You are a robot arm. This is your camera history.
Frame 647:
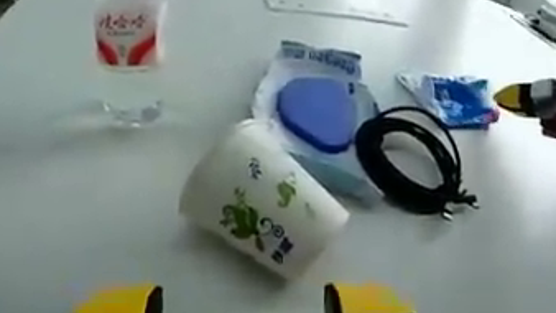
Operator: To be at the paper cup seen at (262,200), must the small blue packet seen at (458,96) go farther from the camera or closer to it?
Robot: Closer
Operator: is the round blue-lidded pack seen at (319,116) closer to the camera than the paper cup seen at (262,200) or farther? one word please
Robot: Farther
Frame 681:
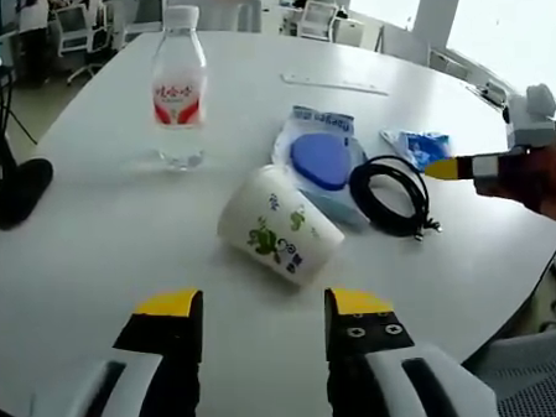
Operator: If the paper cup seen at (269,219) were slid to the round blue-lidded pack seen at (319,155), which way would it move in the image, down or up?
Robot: Up
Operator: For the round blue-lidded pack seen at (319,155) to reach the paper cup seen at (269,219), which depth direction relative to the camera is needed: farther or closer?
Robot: Closer
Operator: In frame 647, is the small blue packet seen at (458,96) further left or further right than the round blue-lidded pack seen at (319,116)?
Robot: Right
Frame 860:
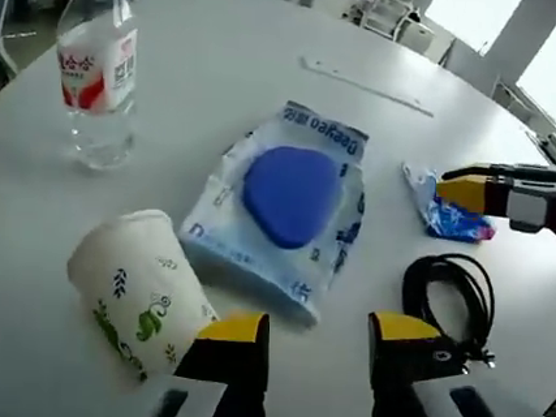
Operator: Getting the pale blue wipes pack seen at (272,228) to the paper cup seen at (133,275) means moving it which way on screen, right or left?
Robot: Left
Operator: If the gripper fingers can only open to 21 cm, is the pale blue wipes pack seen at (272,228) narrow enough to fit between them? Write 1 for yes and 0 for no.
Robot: 1
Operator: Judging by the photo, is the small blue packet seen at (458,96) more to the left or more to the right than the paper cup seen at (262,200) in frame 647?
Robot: Right
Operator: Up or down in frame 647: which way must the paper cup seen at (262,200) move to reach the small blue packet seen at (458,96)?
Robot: Up
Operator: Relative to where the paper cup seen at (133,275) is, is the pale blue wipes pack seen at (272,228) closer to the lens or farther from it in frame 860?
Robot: Farther
